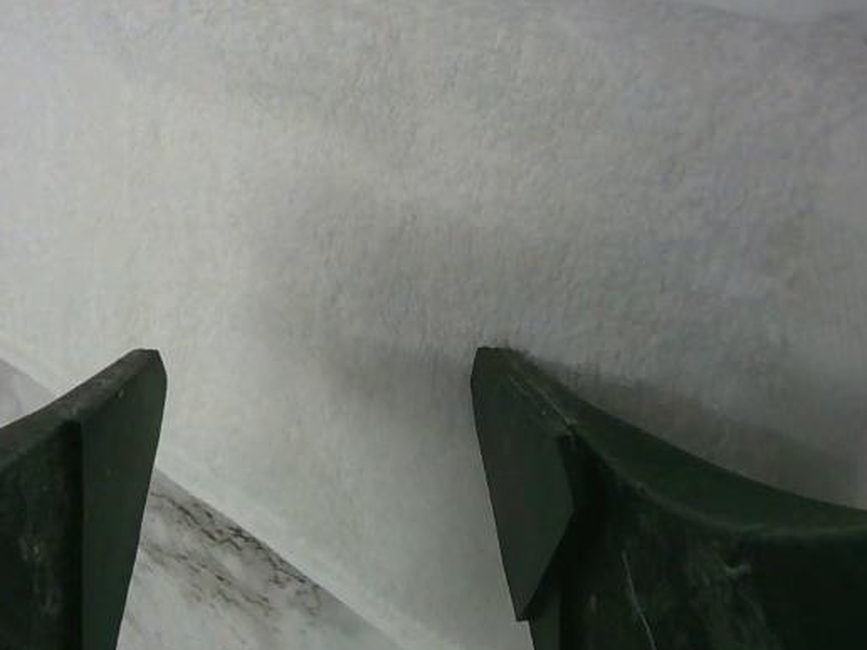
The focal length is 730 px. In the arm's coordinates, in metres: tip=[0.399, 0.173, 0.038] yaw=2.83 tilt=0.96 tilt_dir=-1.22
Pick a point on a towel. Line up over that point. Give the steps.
Towel: at (311, 175)
Going straight down, the gripper lands at: (388, 339)
Error right in the picture ≈ -0.023 m
Error up in the picture ≈ 0.037 m
Picture right, in the arm's axes = (cos(yaw), sin(yaw)) = (cos(2.83), sin(2.83)) = (-0.952, 0.307)
Picture up, in the arm's axes = (-sin(yaw), cos(yaw)) = (-0.307, -0.952)
Move = error right × picture right + error up × picture up = -0.023 × (-0.952, 0.307) + 0.037 × (-0.307, -0.952) = (0.011, -0.042) m
New position = tip + move = (0.399, 0.173) + (0.011, -0.042) = (0.410, 0.131) m
Length of the move = √(0.011² + (-0.042)²) = 0.043 m
Lined up to begin with (within 0.02 m)? 0.043 ≥ 0.02, so no
